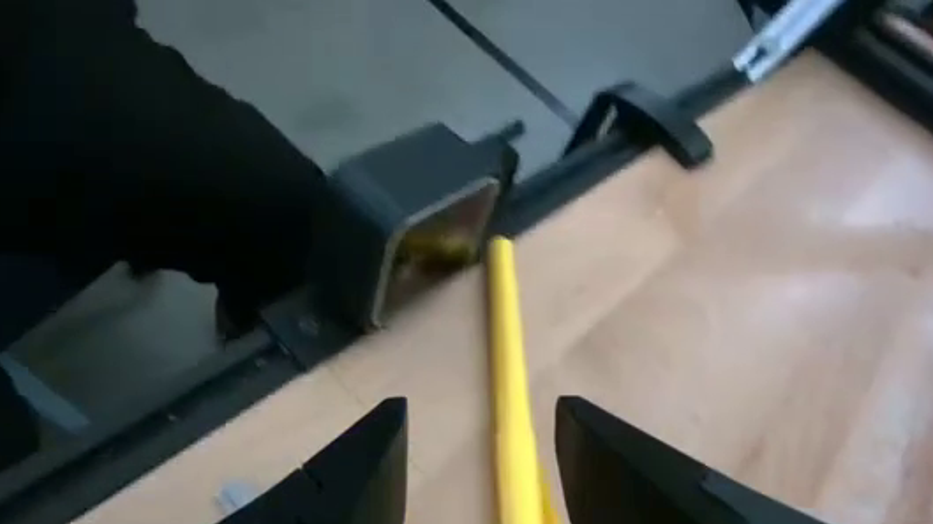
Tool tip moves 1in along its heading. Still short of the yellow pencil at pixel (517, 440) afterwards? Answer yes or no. Yes.
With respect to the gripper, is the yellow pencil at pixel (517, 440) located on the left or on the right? It's right for the yellow pencil at pixel (517, 440).
